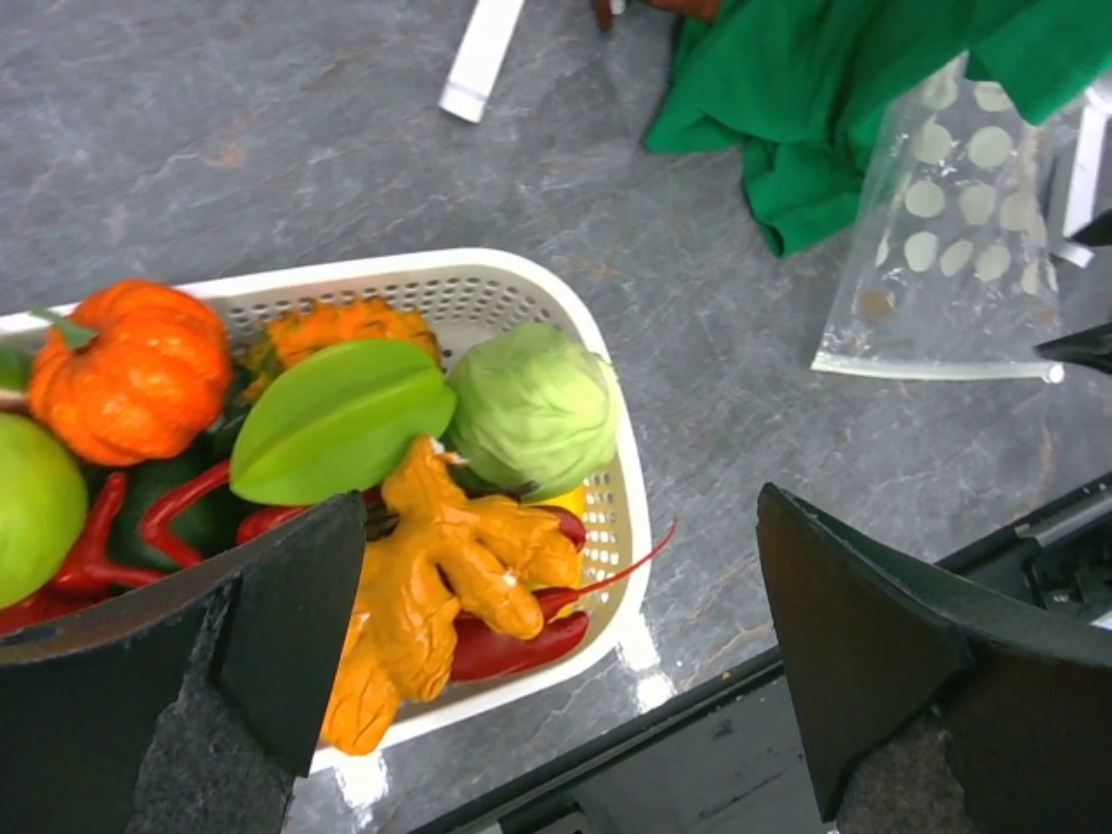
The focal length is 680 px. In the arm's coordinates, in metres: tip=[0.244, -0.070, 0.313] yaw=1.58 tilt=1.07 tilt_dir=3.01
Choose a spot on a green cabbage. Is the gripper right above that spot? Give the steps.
Green cabbage: pixel (539, 400)
Where the gripper would land: (476, 521)
Offset right in the image ≈ 0.029 m
Offset up in the image ≈ 0.055 m
Image right, in the arm's axes = (cos(yaw), sin(yaw)) = (cos(1.58), sin(1.58)) = (-0.009, 1.000)
Image up, in the arm's axes = (-sin(yaw), cos(yaw)) = (-1.000, -0.009)
Move = offset right × image right + offset up × image up = 0.029 × (-0.009, 1.000) + 0.055 × (-1.000, -0.009) = (-0.055, 0.029) m
Target = tip + move = (0.244, -0.070) + (-0.055, 0.029) = (0.189, -0.041) m
Distance to move = √((-0.055)² + 0.029²) = 0.062 m
Lined up (within 0.02 m)? 0.062 ≥ 0.02, so no
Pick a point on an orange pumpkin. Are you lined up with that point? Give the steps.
Orange pumpkin: pixel (132, 372)
Where the gripper would land: (476, 521)
Offset right in the image ≈ -0.139 m
Offset up in the image ≈ 0.059 m
Image right, in the arm's axes = (cos(yaw), sin(yaw)) = (cos(1.58), sin(1.58)) = (-0.009, 1.000)
Image up, in the arm's axes = (-sin(yaw), cos(yaw)) = (-1.000, -0.009)
Move = offset right × image right + offset up × image up = -0.139 × (-0.009, 1.000) + 0.059 × (-1.000, -0.009) = (-0.058, -0.140) m
Target = tip + move = (0.244, -0.070) + (-0.058, -0.140) = (0.186, -0.210) m
Distance to move = √((-0.058)² + (-0.140)²) = 0.152 m
Lined up (within 0.02 m)? 0.152 ≥ 0.02, so no
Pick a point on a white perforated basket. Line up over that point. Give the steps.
White perforated basket: pixel (473, 294)
Where the gripper would land: (476, 521)
Offset right in the image ≈ 0.007 m
Offset up in the image ≈ 0.137 m
Image right, in the arm's axes = (cos(yaw), sin(yaw)) = (cos(1.58), sin(1.58)) = (-0.009, 1.000)
Image up, in the arm's axes = (-sin(yaw), cos(yaw)) = (-1.000, -0.009)
Move = offset right × image right + offset up × image up = 0.007 × (-0.009, 1.000) + 0.137 × (-1.000, -0.009) = (-0.137, 0.006) m
Target = tip + move = (0.244, -0.070) + (-0.137, 0.006) = (0.107, -0.064) m
Distance to move = √((-0.137)² + 0.006²) = 0.137 m
Lined up before moving (within 0.02 m)? 0.137 ≥ 0.02, so no
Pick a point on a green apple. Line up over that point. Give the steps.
Green apple: pixel (44, 499)
Where the gripper would land: (476, 521)
Offset right in the image ≈ -0.168 m
Offset up in the image ≈ 0.009 m
Image right, in the arm's axes = (cos(yaw), sin(yaw)) = (cos(1.58), sin(1.58)) = (-0.009, 1.000)
Image up, in the arm's axes = (-sin(yaw), cos(yaw)) = (-1.000, -0.009)
Move = offset right × image right + offset up × image up = -0.168 × (-0.009, 1.000) + 0.009 × (-1.000, -0.009) = (-0.007, -0.168) m
Target = tip + move = (0.244, -0.070) + (-0.007, -0.168) = (0.237, -0.238) m
Distance to move = √((-0.007)² + (-0.168)²) = 0.168 m
Lined up before moving (within 0.02 m)? 0.168 ≥ 0.02, so no
